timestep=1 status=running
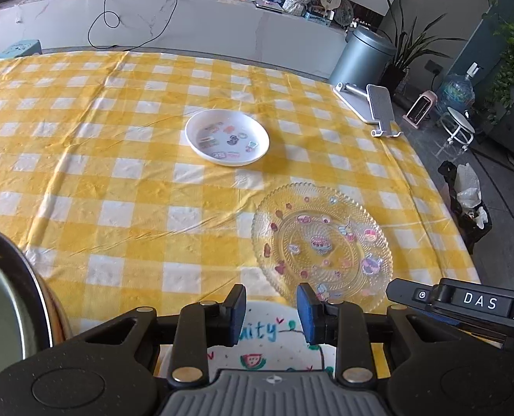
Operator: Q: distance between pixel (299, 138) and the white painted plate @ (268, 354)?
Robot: ~28.2 centimetres
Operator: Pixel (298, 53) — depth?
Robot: 142.3 centimetres, roughly.
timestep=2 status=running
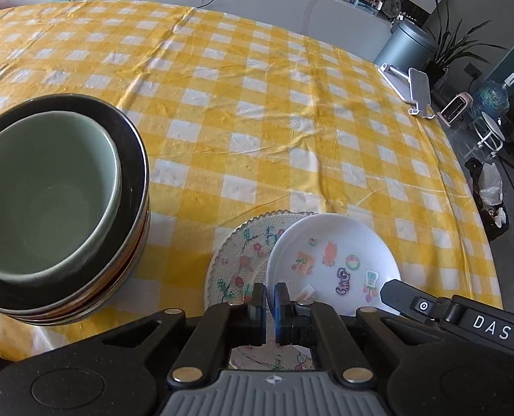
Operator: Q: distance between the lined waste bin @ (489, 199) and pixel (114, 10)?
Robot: Roughly 112.9 centimetres in a straight line.
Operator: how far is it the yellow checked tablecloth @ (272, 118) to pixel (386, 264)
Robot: The distance is about 21.6 centimetres.
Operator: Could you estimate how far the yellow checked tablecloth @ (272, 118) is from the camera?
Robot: The yellow checked tablecloth @ (272, 118) sits about 32.7 centimetres away.
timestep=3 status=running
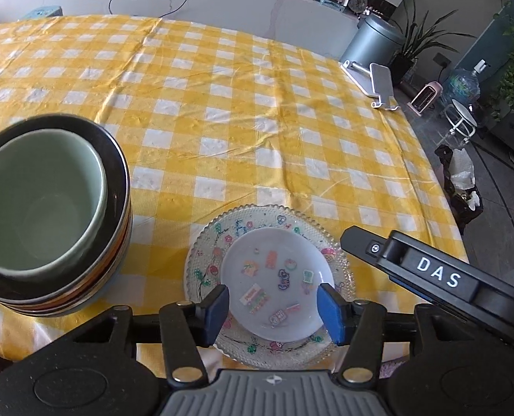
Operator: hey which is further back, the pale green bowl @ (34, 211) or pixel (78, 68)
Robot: Pixel (78, 68) is the more distant one.
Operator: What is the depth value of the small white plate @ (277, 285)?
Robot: Estimated at 23.3 centimetres.
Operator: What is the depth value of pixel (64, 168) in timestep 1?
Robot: Pixel (64, 168) in timestep 1 sits about 25.1 centimetres away.
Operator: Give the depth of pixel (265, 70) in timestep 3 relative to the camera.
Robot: 44.6 centimetres.
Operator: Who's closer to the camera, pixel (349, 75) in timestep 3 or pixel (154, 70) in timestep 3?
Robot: Closer: pixel (154, 70) in timestep 3
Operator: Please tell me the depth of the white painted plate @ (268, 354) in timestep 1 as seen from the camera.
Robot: I'd say 18.7 centimetres.
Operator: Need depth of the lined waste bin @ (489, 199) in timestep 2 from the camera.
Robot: It's 73.1 centimetres away.
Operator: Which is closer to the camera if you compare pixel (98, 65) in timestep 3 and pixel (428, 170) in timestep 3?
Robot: It looks like pixel (98, 65) in timestep 3 is nearer.
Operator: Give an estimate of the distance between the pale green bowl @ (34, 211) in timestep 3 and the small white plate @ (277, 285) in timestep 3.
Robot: That's roughly 19.7 centimetres.
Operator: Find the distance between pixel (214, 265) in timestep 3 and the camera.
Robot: Estimated at 22.8 centimetres.
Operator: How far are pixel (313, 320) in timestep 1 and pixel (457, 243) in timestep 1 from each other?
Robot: 37.2 centimetres or so.
